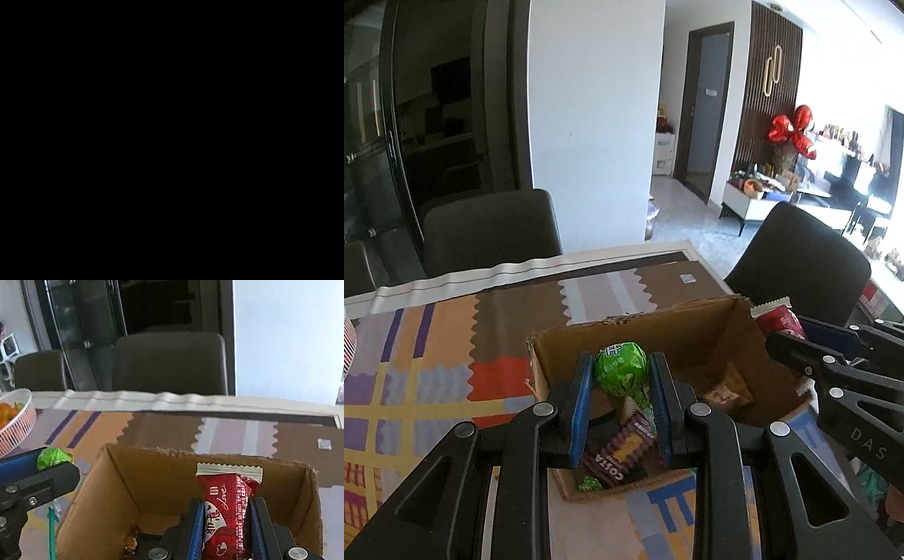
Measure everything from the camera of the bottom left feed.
depth of the point at <273, 368>
[centimetres] Round it. Return JSON.
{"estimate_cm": 127}
Which one is more in the foreground, the red snack bar near <227, 516> or the point at <137, 319>? Return JSON.
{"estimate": "red snack bar near <227, 516>"}
How far off is the point at <150, 534> from whoever took this picture in centimetres? Round it. Return JSON.
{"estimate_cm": 34}
Tell which is farther away: the point at <245, 297> or the point at <154, 419>. Return JSON.
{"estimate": "point at <245, 297>"}
Let me know whether the point at <210, 540> is farther from the camera than 19 cm. Return JSON.
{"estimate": false}
Please report the distance between the lens and the point at <78, 521>. [centimetres] Round it. Return JSON.
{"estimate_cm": 24}
If you measured straight from the red snack bar near <227, 516> to the point at <78, 521> with a ruler, what would you get in centimetres? Round it. Return JSON.
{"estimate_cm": 19}
Distance, the point at <245, 297> to the point at <150, 534> in centimetres? Round it. Return JSON.
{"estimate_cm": 113}
